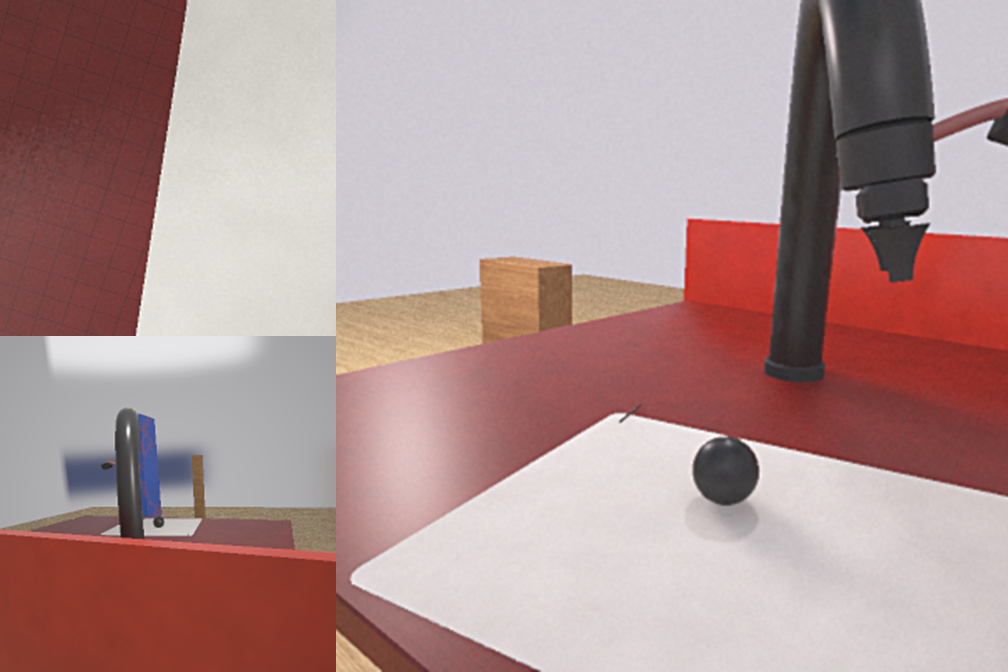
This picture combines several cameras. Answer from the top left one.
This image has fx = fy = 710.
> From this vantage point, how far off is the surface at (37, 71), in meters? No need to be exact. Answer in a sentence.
The range from the camera to the surface at (37, 71) is 0.31 meters.
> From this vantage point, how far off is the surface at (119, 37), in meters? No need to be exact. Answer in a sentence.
The range from the camera to the surface at (119, 37) is 0.30 meters.
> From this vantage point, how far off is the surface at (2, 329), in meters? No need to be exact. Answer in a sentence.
The range from the camera to the surface at (2, 329) is 0.36 meters.
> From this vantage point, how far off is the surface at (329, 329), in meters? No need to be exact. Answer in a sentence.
The range from the camera to the surface at (329, 329) is 0.34 meters.
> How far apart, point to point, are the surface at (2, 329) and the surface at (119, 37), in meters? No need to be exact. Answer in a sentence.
The Euclidean distance from the surface at (2, 329) to the surface at (119, 37) measures 0.16 meters.
